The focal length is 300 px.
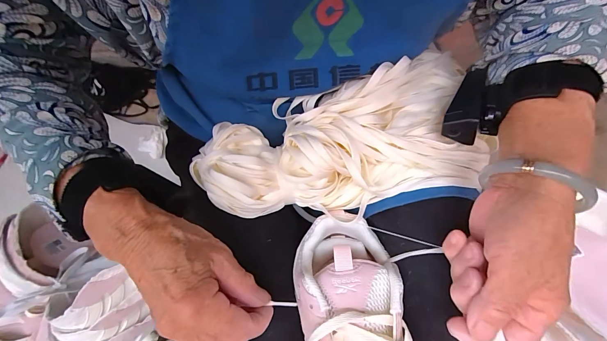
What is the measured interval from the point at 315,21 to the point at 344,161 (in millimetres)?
127

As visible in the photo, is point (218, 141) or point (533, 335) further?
point (218, 141)

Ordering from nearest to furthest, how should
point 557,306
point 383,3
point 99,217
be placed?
1. point 557,306
2. point 99,217
3. point 383,3

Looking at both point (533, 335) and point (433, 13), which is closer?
point (533, 335)

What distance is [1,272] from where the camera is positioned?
0.388 m

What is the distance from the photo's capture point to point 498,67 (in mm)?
267

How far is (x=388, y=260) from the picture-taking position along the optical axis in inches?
11.12

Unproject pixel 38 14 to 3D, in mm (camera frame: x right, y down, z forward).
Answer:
(-201, -119, 229)

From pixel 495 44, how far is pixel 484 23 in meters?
0.057

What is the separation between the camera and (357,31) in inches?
11.19

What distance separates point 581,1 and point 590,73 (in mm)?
59

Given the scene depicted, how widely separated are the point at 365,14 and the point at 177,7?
158 millimetres

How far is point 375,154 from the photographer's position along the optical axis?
0.938 feet

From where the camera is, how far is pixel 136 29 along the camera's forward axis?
0.857ft

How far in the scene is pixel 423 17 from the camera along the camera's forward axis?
268 millimetres

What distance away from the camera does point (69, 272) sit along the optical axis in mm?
412

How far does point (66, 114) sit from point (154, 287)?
16.0cm

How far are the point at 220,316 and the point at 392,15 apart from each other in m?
0.282

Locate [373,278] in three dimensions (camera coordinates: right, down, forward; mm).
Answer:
(59, 90, 251)

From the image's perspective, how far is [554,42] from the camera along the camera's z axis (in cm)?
22.2

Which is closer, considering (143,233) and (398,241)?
(143,233)

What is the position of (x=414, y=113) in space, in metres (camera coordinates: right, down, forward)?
(0.110, -0.057, 0.302)

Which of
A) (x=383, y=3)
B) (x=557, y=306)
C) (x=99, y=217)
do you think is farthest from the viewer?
(x=383, y=3)
